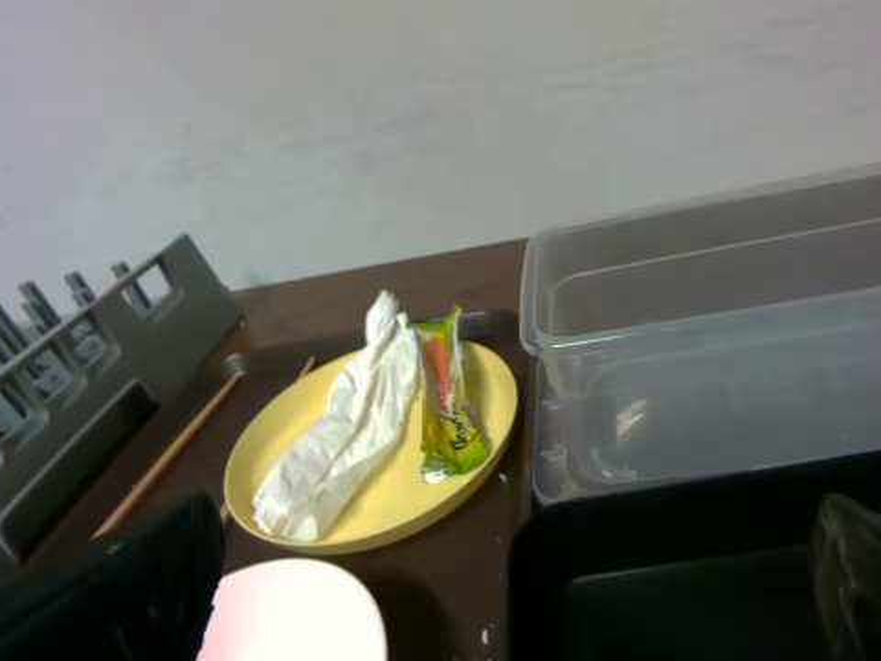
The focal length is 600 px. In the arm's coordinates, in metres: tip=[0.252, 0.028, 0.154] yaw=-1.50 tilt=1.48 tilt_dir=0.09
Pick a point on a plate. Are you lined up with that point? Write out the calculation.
Plate: at (386, 505)
Going straight down, the gripper lands: below the image
Gap right in the image ~ -0.113 m
Gap up in the image ~ 0.174 m
Image right, in the arm's axes = (cos(yaw), sin(yaw)) = (cos(-1.50), sin(-1.50)) = (0.071, -0.997)
Image up, in the arm's axes = (-sin(yaw), cos(yaw)) = (0.997, 0.071)
Move = gap right * image right + gap up * image up = -0.113 * (0.071, -0.997) + 0.174 * (0.997, 0.071) = (0.165, 0.125) m
Goal = tip + move = (0.252, 0.028) + (0.165, 0.125) = (0.417, 0.153) m
Length of the move = sqrt(0.165**2 + 0.125**2) = 0.207 m
Lined up (within 0.02 m)? 0.207 >= 0.02, so no
